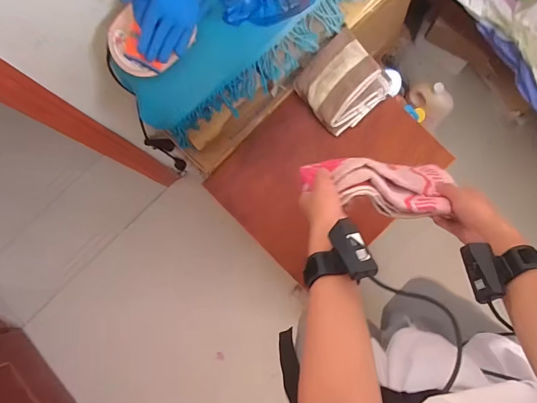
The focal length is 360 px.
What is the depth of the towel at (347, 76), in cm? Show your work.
Edges: (311, 110), (372, 57)
Real size ≈ 19.4 cm
Size in the image = sqrt((372 - 311)^2 + (110 - 57)^2) = 81 px
Distance = focal length * real size / size in the image = 360 * 19.4 / 81 = 86.2 cm
